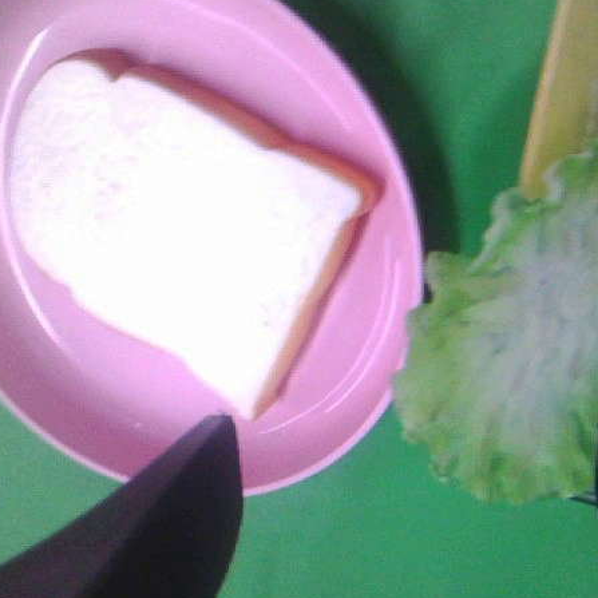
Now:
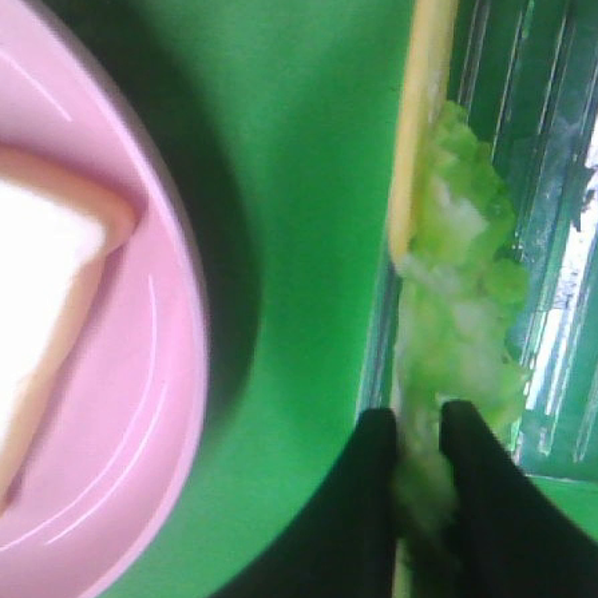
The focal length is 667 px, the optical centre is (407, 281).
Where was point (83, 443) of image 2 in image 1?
[330, 357]
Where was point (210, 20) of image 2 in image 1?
[440, 55]
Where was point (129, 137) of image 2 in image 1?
[381, 131]
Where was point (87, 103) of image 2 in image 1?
[356, 113]
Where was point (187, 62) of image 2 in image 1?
[422, 85]
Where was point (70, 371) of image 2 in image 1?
[326, 303]
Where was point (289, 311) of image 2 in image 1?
hidden
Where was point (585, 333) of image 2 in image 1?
out of view
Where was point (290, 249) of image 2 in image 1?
[484, 223]
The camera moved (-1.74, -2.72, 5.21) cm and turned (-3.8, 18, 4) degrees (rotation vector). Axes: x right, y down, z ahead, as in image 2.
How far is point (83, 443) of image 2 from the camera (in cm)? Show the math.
In image 1: (330, 357)
Lens distortion: small
Without the rotation = (330, 357) rotated by (3.8, -18, -4) degrees = (108, 330)
Parallax in y = 330 - 443 = -113 px
Pixels from centre = 330 - 281 = 49 px
Depth = (focal length · move down - pixels from centre · move ahead) / parallax = (667 · (-2.72) - 49 · 5.21) / (-113) = (-1814.24 - 255.29) / (-113) = -2069.53 / (-113) = 18.3 cm
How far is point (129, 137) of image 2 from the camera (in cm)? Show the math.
In image 1: (381, 131)
Lens distortion: small
Without the rotation = (381, 131) rotated by (3.8, -18, -4) degrees = (145, 82)
Parallax in y = 82 - 137 = -55 px
Pixels from centre = 82 - 281 = -199 px
Depth = (focal length · move down - pixels from centre · move ahead) / parallax = (667 · (-2.72) - (-199) · 5.21) / (-55) = (-1814.24 - (-1036.79)) / (-55) = -777.45 / (-55) = 14.1 cm
